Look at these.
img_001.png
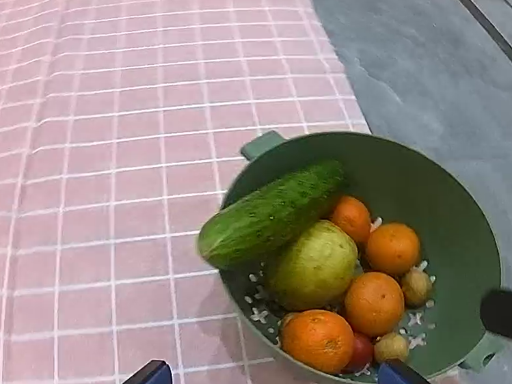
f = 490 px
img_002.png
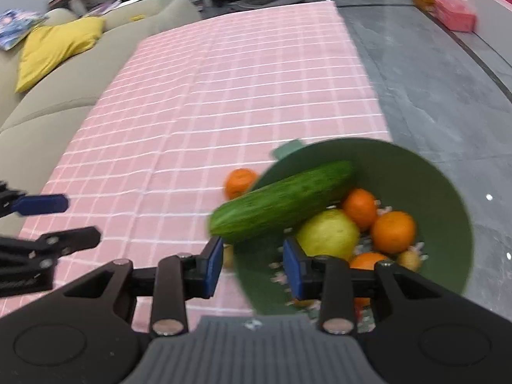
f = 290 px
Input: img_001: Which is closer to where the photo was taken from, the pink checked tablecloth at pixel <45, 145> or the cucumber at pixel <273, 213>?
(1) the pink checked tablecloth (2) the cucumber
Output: 2
